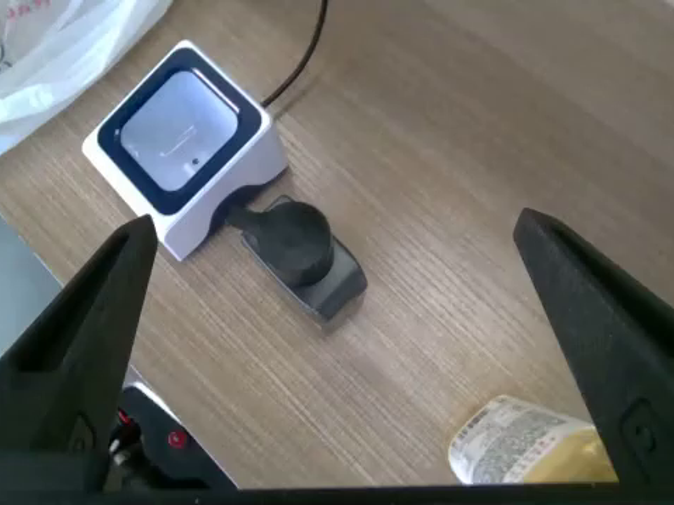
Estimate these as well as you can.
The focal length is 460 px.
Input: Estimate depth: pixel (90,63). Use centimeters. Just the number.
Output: 32.9
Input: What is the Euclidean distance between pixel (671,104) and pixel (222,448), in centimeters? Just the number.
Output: 41.1
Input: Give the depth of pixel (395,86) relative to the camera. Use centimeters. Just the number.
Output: 36.9
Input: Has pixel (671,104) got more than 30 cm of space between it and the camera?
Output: Yes
